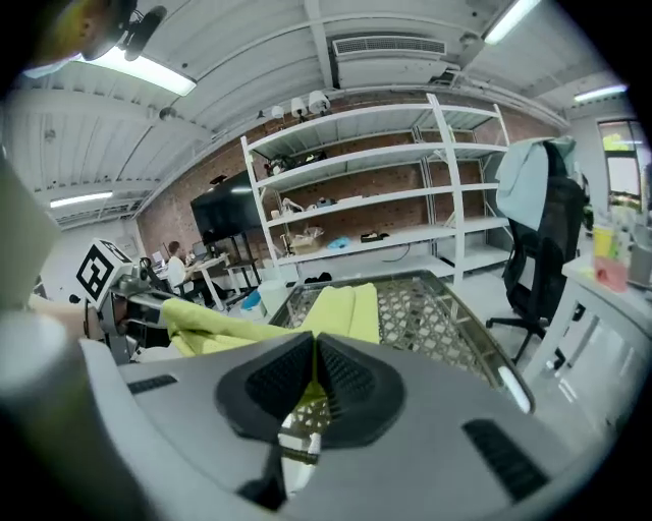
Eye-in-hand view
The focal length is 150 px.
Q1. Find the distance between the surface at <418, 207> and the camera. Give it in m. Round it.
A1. The surface at <418, 207> sits about 1.75 m away.

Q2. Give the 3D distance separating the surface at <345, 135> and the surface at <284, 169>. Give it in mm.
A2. It's about 891 mm.

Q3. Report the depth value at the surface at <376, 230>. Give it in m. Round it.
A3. I'd estimate 1.95 m.

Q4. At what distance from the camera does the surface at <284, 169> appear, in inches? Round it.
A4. Somewhere near 55 in.

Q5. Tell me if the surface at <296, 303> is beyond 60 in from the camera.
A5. Nope.

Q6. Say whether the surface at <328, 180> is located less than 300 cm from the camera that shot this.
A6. Yep.

